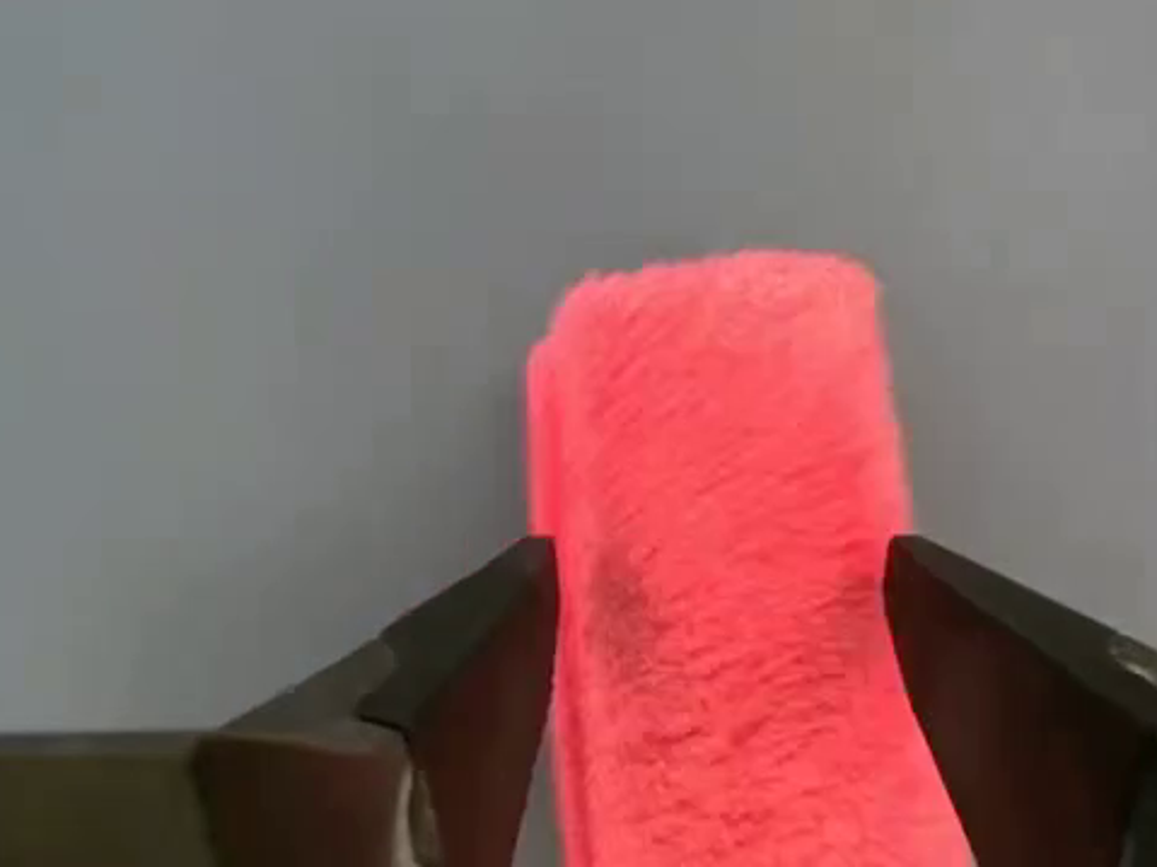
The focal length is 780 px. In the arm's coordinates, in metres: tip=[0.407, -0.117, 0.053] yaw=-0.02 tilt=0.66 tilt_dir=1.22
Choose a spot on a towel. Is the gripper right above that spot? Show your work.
Towel: pixel (716, 554)
Going straight down, the gripper lands at: (707, 579)
Gap right in the picture ≈ 0.001 m
Gap up in the picture ≈ 0.003 m
Picture right, in the arm's axes = (cos(yaw), sin(yaw)) = (cos(-0.02), sin(-0.02)) = (1.000, -0.020)
Picture up, in the arm's axes = (-sin(yaw), cos(yaw)) = (0.020, 1.000)
Move = gap right · picture right + gap up · picture up = 0.001 · (1.000, -0.020) + 0.003 · (0.020, 1.000) = (0.001, 0.003) m
New position = tip + move = (0.407, -0.117) + (0.001, 0.003) = (0.408, -0.114) m
Length of the move = √(0.001² + 0.003²) = 0.003 m
Lined up (within 0.02 m)? 0.003 < 0.02, so yes
